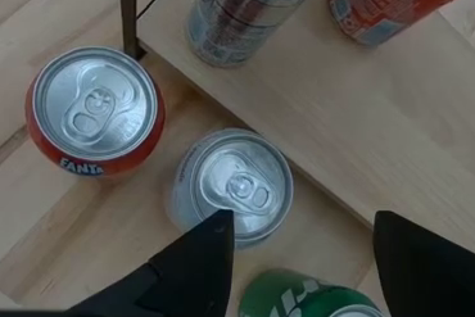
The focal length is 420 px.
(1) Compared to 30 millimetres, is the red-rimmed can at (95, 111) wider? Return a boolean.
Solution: true
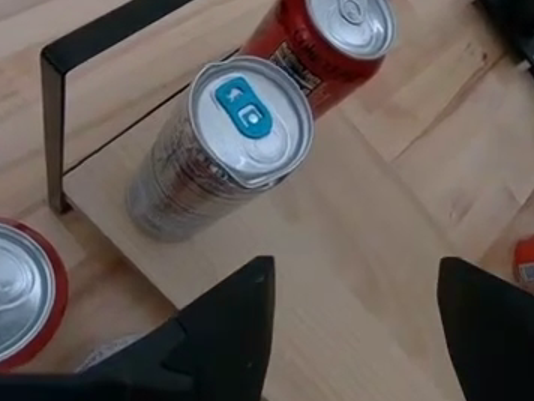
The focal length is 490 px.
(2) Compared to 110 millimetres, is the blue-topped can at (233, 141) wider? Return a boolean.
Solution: false
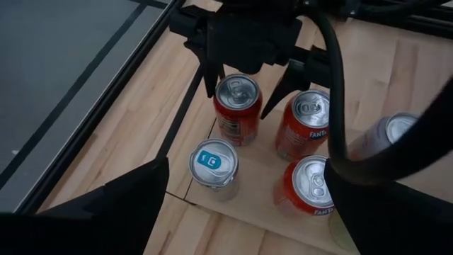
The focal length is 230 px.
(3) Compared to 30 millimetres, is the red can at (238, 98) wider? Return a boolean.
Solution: true
